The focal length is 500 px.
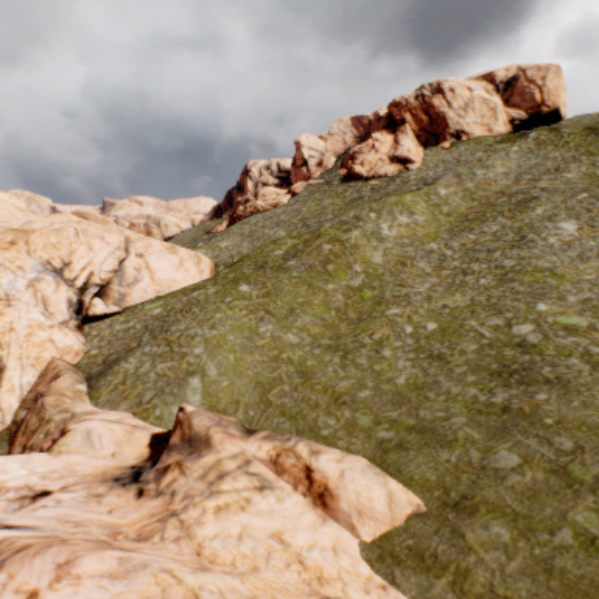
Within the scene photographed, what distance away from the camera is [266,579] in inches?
521

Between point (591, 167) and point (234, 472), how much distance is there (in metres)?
57.8

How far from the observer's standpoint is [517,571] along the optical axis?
15073mm

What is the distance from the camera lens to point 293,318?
120 feet

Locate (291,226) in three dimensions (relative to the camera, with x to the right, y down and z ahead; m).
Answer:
(-1.28, -10.30, 69.78)

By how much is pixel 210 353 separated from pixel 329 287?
12.9 m

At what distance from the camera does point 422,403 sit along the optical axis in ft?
86.8

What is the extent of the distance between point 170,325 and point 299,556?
22.6m

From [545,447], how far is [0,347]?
3013cm

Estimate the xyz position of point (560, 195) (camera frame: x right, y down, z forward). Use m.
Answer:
(26.20, -10.57, 51.91)

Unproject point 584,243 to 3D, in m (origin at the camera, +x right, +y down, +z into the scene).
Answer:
(22.77, -4.55, 41.61)

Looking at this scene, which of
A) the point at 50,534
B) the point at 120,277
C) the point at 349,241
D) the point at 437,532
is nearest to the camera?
the point at 50,534

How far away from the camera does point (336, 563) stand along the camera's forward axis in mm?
15651

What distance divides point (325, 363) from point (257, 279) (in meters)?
12.2

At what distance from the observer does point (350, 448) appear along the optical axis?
932 inches

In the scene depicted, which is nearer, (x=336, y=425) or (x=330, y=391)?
(x=336, y=425)

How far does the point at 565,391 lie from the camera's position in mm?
24333

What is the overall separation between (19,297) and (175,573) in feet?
95.4

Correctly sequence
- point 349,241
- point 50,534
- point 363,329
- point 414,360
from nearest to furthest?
1. point 50,534
2. point 414,360
3. point 363,329
4. point 349,241

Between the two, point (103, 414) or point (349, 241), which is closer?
point (103, 414)

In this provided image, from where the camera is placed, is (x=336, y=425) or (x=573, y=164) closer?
(x=336, y=425)

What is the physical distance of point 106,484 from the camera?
62.5ft

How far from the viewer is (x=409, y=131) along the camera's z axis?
265 ft
